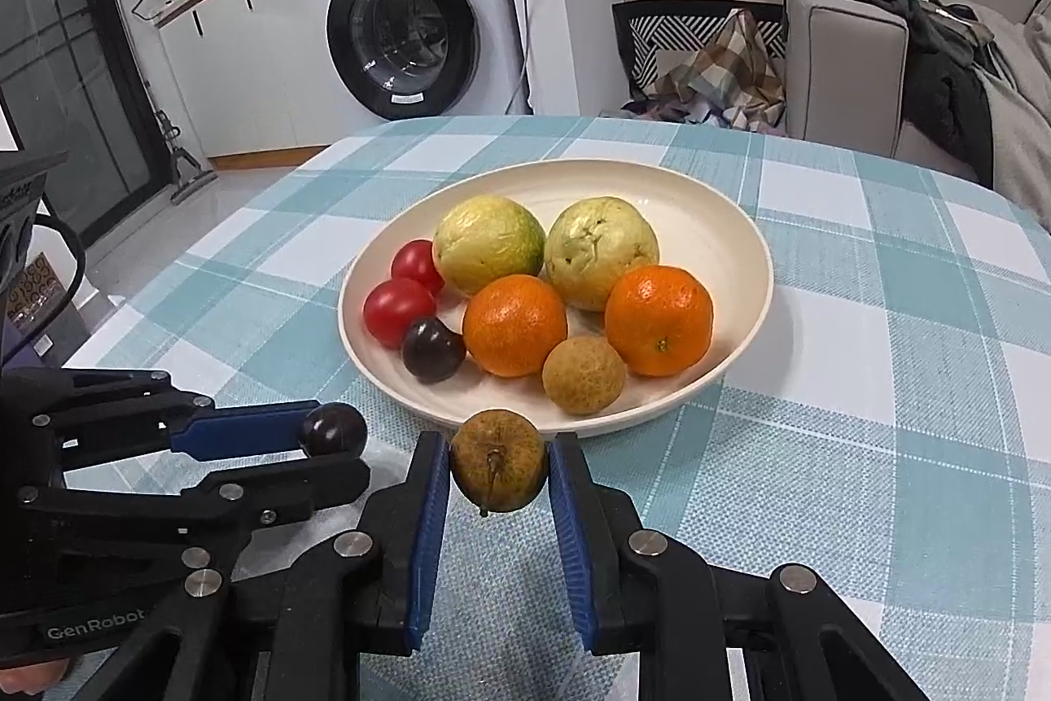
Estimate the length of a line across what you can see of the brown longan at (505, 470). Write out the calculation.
Physical size ≈ 2.5 cm
Edges: (470, 418), (528, 504)
Apparent size = √((528 − 470)² + (504 − 418)²) = 104 px
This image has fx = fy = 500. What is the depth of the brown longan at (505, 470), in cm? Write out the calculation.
Distance from the camera = focal length × physical size ÷ apparent size = 500 × 2.5 ÷ 104 = 12.0 cm
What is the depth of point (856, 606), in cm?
10.5
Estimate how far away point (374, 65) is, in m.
1.245
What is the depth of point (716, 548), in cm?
13.5
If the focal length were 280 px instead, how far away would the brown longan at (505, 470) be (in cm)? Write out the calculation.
Distance from the camera = focal length × physical size ÷ apparent size = 280 × 2.5 ÷ 104 = 6.7 cm
